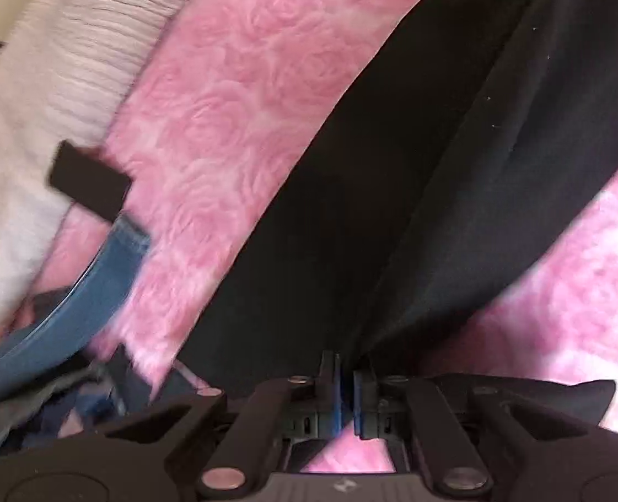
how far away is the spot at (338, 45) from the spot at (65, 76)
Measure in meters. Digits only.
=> 0.475
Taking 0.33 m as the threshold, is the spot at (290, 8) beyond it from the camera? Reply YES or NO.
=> YES
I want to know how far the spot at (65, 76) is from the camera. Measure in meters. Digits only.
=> 0.568
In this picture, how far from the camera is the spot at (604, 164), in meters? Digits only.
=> 0.244
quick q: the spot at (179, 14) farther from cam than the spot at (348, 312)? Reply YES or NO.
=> YES
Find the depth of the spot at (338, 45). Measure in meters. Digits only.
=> 0.422
